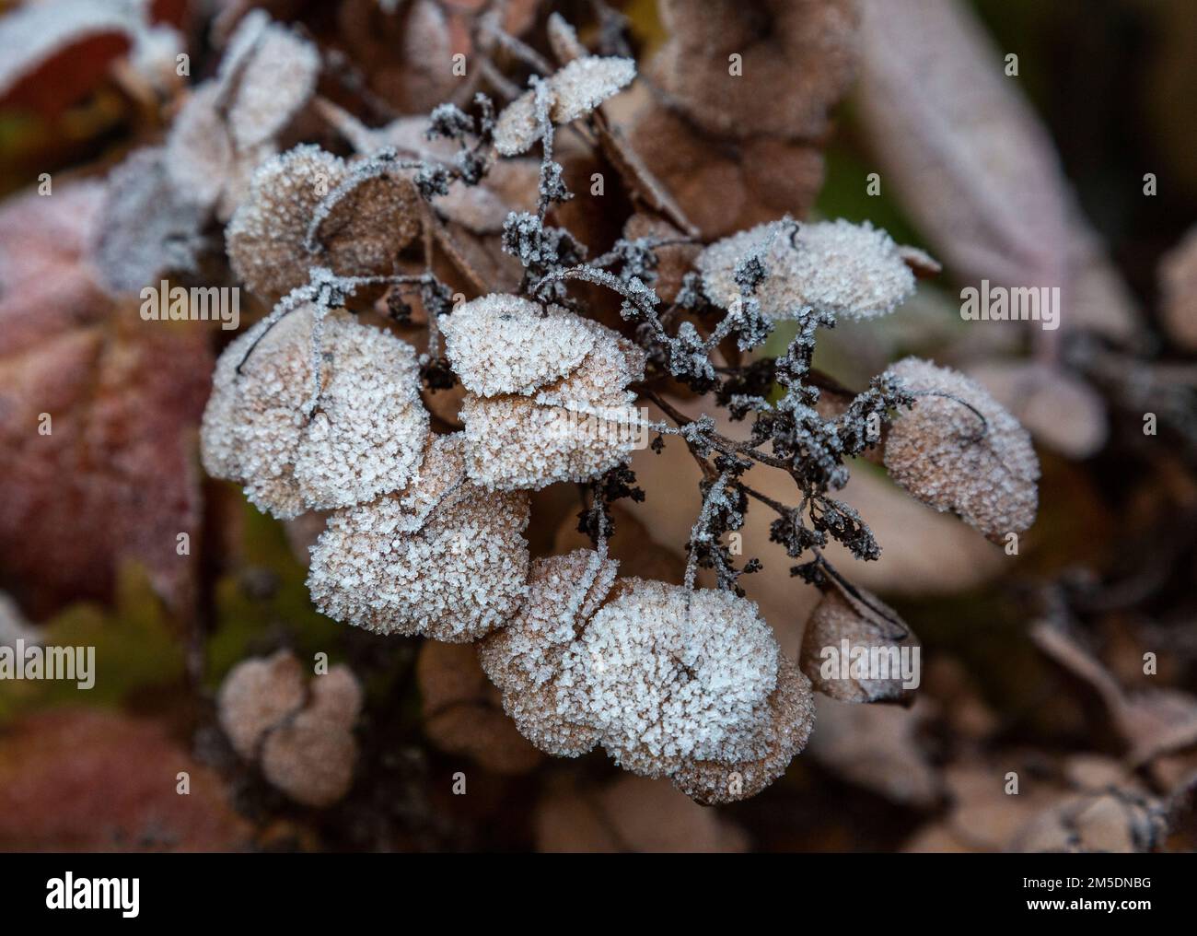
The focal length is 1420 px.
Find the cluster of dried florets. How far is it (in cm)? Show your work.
Position in the image: (577, 411)
Edge pixels: (194, 105), (912, 638)
Size in the image = √((912 − 194)² + (638 − 105)²) = 894 px
Real size ≈ 7.2 cm
Depth = focal length × real size ÷ size in the image = 1420 × 7.2 ÷ 894 = 11.4 cm
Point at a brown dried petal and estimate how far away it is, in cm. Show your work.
Position in the image: (961, 451)
Edge pixels: (892, 368), (1026, 528)
Size in the image = √((1026 − 892)² + (528 − 368)²) = 209 px
Real size ≈ 1.7 cm
Depth = focal length × real size ÷ size in the image = 1420 × 1.7 ÷ 209 = 11.6 cm
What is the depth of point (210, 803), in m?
0.149
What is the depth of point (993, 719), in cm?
17.0
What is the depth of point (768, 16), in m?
0.137
